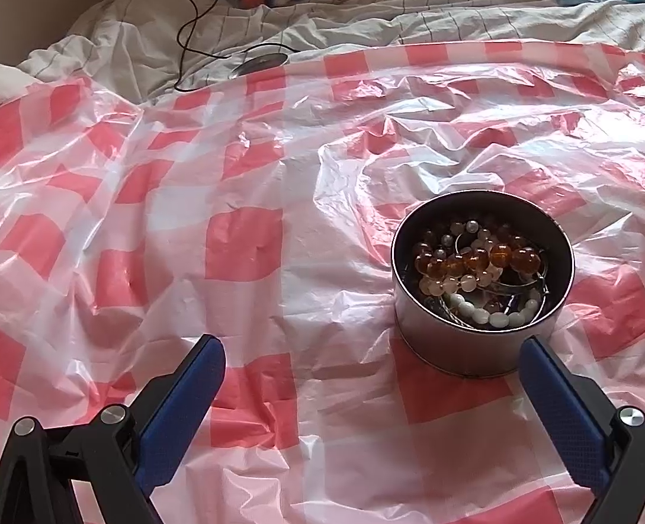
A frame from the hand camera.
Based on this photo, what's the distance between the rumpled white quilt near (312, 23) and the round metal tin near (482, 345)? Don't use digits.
sixty-nine centimetres

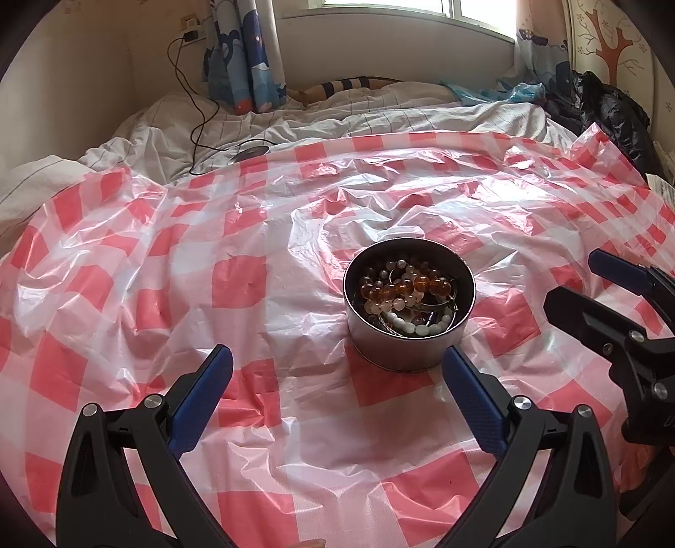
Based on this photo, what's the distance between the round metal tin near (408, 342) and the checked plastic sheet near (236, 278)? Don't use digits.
seventeen centimetres

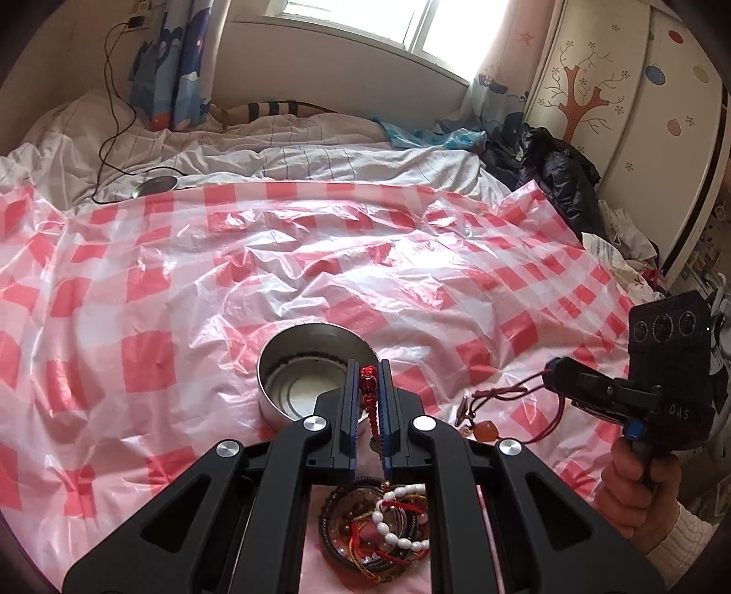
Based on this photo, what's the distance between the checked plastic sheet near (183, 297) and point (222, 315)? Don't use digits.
five centimetres

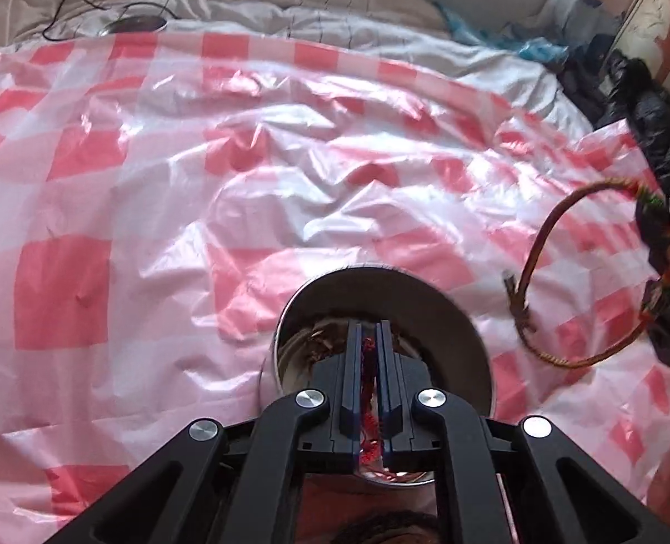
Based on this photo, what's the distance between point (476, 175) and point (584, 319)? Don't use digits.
twenty centimetres

